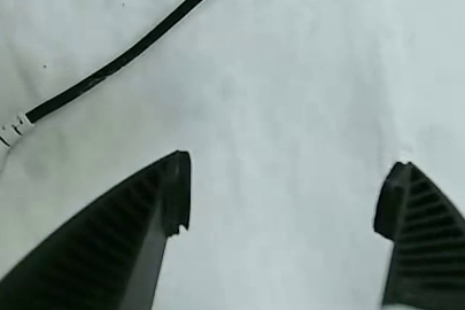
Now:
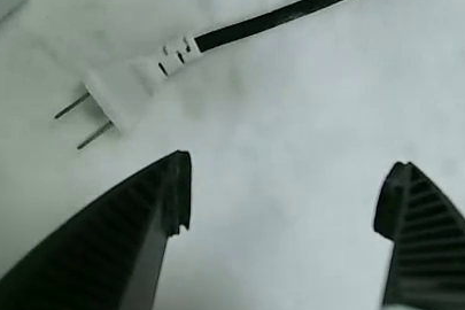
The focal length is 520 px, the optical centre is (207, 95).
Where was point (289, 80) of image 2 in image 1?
[104, 131]
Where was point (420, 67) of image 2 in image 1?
[195, 101]
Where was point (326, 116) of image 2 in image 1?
[137, 153]
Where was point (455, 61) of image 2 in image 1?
[218, 92]
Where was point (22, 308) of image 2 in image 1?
on the gripper
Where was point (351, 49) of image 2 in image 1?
[144, 98]
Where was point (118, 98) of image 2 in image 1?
out of view
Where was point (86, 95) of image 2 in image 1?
out of view
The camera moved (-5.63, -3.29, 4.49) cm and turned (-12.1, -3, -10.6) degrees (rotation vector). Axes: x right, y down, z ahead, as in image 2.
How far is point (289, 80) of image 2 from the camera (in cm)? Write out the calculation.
In image 1: (104, 131)
Lens distortion: small
Corrected for the turn = (104, 131) rotated by (12.1, 3, 10.6) degrees = (136, 4)
Shift in x = 136 − 289 = -153 px
Pixels from centre = 136 − 207 = -71 px
Depth = (focal length × move right − pixels from centre × move ahead) / shift = (520 × (-5.63) − (-71) × 4.49) / (-153) = (-2927.6 − (-318.79)) / (-153) = -2608.81 / (-153) = 17.1 cm
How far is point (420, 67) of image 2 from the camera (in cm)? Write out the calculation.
In image 1: (195, 101)
Lens distortion: small
Corrected for the turn = (195, 101) rotated by (12.1, 3, 10.6) degrees = (232, -9)
Shift in x = 232 − 420 = -188 px
Pixels from centre = 232 − 207 = 25 px
Depth = (focal length × move right − pixels from centre × move ahead) / shift = (520 × (-5.63) − 25 × 4.49) / (-188) = (-2927.6 − 112.25) / (-188) = -3039.85 / (-188) = 16.2 cm
